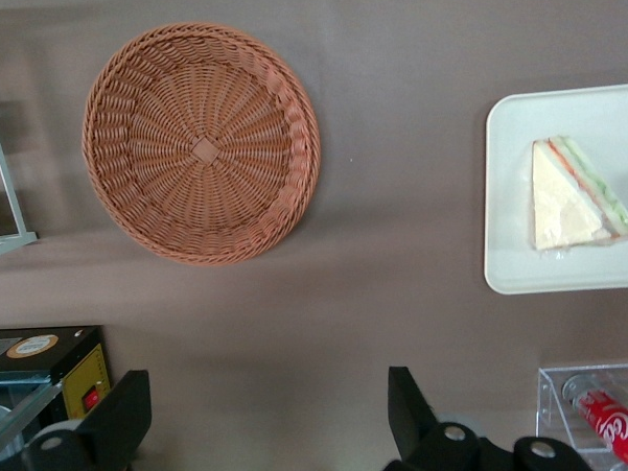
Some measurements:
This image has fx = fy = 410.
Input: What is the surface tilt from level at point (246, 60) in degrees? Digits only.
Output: 57
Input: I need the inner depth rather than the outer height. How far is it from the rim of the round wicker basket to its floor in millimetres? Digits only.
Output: 45
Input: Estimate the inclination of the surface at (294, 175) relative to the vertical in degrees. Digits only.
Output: 34
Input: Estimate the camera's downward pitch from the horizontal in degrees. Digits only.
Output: 75
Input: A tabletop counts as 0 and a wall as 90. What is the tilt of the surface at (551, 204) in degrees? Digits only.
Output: 3
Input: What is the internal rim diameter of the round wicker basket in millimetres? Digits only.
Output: 276
